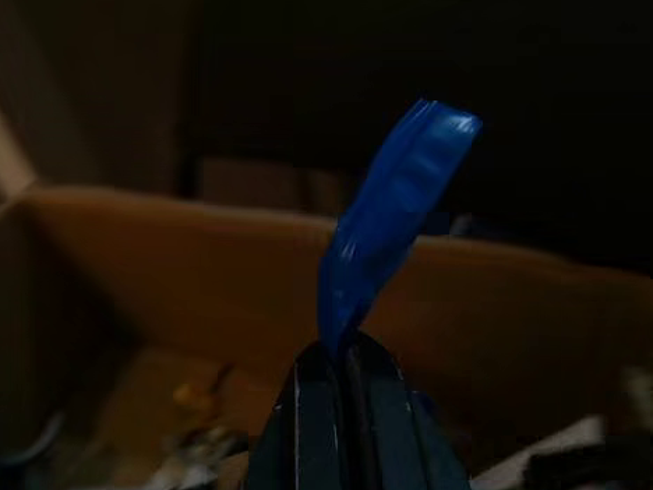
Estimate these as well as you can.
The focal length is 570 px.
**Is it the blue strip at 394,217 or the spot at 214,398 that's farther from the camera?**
spot at 214,398

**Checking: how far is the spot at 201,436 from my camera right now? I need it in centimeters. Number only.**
43

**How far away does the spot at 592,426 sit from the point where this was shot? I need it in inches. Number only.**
11

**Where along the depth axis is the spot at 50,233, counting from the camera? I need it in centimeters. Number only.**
42

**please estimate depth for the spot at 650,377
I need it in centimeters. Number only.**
28

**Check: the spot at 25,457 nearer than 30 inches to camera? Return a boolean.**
true

